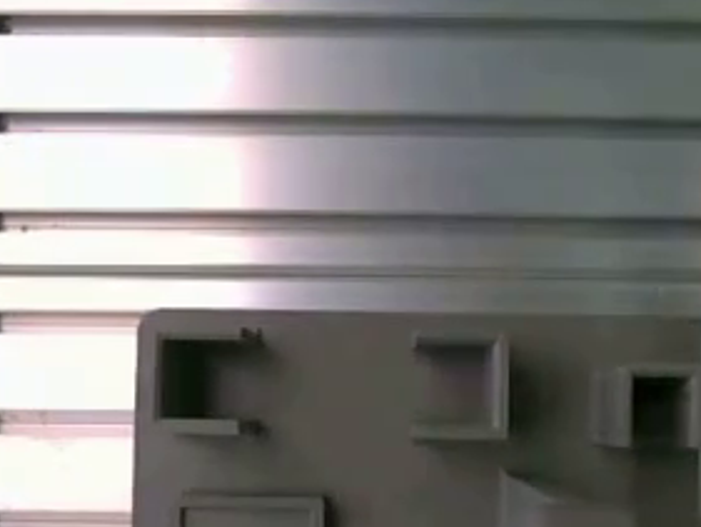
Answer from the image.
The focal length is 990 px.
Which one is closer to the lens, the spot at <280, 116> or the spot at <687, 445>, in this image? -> The spot at <687, 445>
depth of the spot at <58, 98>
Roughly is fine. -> 411 mm
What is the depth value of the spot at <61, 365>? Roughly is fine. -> 396 mm
